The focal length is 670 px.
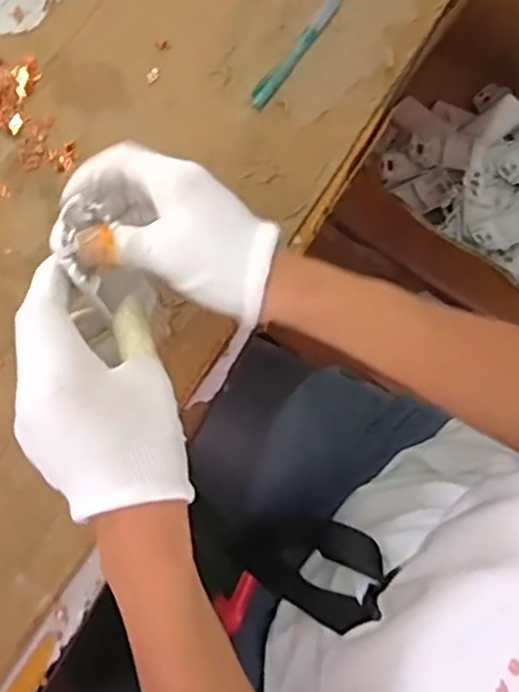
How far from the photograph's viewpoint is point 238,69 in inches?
19.68

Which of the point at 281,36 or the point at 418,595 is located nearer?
the point at 418,595

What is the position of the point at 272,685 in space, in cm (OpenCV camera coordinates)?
(0.5, 23.5, 53.8)

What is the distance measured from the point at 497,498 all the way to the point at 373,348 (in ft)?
0.359

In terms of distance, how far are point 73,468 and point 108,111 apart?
275mm

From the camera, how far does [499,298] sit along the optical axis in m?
0.733

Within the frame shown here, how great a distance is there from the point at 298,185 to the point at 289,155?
25 mm

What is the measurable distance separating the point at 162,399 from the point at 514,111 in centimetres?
70.0

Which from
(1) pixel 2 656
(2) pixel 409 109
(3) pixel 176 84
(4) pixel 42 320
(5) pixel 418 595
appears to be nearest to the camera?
(4) pixel 42 320

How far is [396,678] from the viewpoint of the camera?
369 mm

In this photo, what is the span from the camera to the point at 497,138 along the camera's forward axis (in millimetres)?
845

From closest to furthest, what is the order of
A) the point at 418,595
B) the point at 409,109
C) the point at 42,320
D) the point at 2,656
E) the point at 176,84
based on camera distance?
the point at 42,320
the point at 418,595
the point at 2,656
the point at 176,84
the point at 409,109

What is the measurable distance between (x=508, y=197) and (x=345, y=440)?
1.363ft

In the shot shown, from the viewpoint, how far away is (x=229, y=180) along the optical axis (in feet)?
1.591

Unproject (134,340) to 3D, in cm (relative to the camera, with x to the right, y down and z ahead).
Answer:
(-6.8, -0.4, 36.1)

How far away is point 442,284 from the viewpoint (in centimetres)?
78.5

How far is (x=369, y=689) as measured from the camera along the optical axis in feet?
1.259

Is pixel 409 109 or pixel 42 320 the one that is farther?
pixel 409 109

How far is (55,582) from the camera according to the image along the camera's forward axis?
44.8 centimetres

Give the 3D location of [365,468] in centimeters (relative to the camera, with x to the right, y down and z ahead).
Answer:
(8.5, 9.6, 60.3)

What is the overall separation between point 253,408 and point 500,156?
0.476 meters

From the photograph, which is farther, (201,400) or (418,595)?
(201,400)

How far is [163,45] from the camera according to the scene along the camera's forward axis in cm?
49.0
